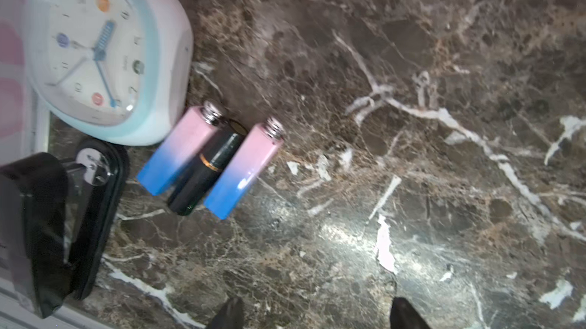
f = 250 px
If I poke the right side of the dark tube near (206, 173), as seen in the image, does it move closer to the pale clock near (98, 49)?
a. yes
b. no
a. yes
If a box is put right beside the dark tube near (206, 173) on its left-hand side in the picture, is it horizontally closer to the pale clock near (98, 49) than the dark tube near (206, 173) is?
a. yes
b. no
a. yes
